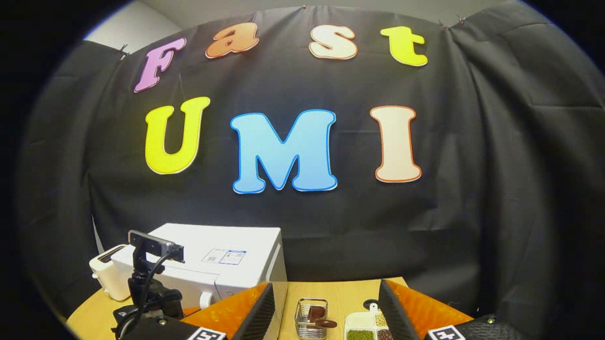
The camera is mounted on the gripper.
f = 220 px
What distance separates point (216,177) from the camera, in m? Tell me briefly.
It's roughly 0.671 meters from the lens.
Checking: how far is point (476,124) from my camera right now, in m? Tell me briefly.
Around 0.556 meters.
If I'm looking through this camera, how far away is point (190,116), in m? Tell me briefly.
Roughly 0.664 meters.
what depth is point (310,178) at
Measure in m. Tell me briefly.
The camera is 0.666 meters from point (310,178).
